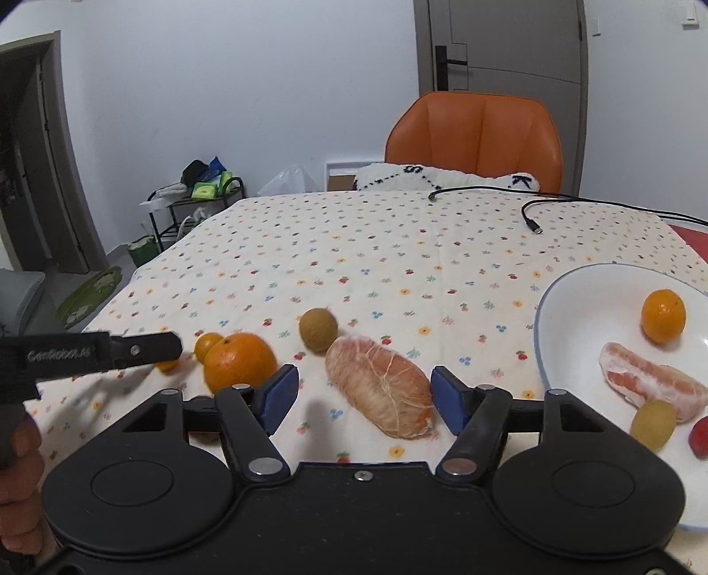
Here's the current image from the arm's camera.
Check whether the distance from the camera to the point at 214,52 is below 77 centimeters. no
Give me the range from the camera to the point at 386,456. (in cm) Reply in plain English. The point at 386,456 appears at a camera distance of 14.4 centimeters.
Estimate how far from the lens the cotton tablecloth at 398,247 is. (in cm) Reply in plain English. Seen from the camera, the cotton tablecloth at 398,247 lies at a depth of 31.8 centimeters.
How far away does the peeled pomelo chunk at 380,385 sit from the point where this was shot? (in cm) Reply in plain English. Judging by eye, the peeled pomelo chunk at 380,385 is 16.2 centimeters from the camera.
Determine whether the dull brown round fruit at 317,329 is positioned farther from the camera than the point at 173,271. no
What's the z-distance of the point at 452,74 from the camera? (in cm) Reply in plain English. The camera is separated from the point at 452,74 by 127.2 centimeters.
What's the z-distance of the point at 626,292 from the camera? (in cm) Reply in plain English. Relative to the camera, the point at 626,292 sits at a depth of 18.8 centimeters.
